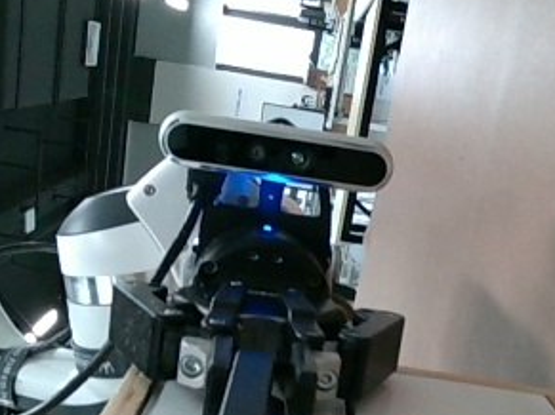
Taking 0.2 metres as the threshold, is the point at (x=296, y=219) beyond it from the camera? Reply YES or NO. YES
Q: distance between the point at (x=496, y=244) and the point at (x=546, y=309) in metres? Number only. 0.125
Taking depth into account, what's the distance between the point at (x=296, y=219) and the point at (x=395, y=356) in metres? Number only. 0.078
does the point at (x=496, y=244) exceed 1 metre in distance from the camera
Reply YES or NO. NO
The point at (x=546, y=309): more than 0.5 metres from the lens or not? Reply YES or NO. NO
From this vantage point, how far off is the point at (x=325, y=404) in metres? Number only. 0.300
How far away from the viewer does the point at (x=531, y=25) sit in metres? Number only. 0.539
